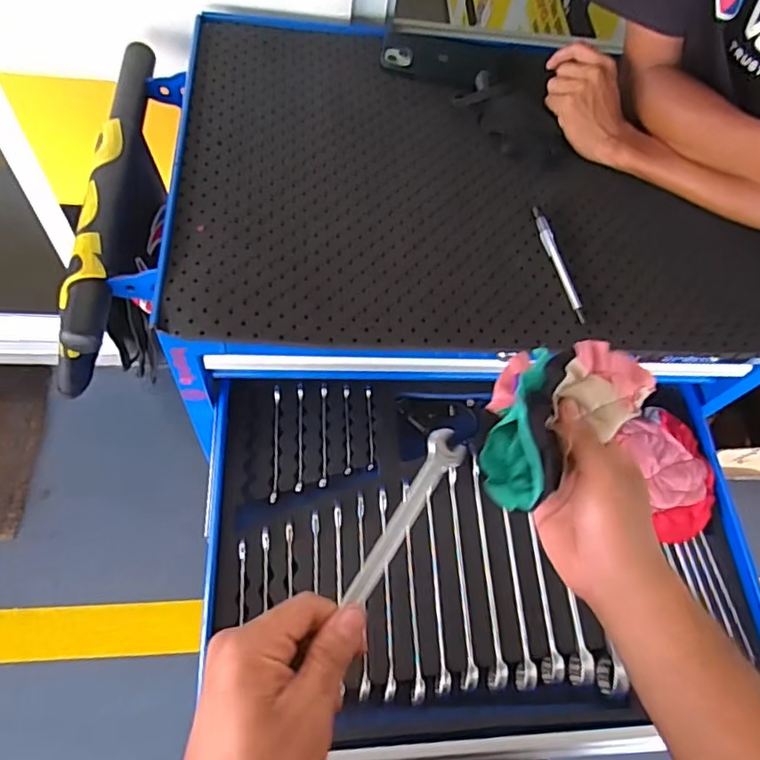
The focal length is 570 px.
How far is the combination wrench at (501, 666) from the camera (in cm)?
60.5
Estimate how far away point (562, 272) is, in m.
0.60
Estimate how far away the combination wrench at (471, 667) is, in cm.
59.7
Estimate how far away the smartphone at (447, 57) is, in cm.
72.0
